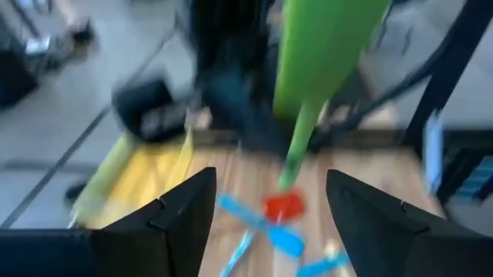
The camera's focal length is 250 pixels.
How big is the sideways gap from the hand to the green spatula at pixel x=320, y=53, and which way? Tell me briefly.
About 1.5 centimetres right, I think.
From the wrist camera's point of view, how high or low is the green spatula at pixel x=320, y=53 relative to the gripper's aim? Tell me briefly.
Roughly 5.4 centimetres up.
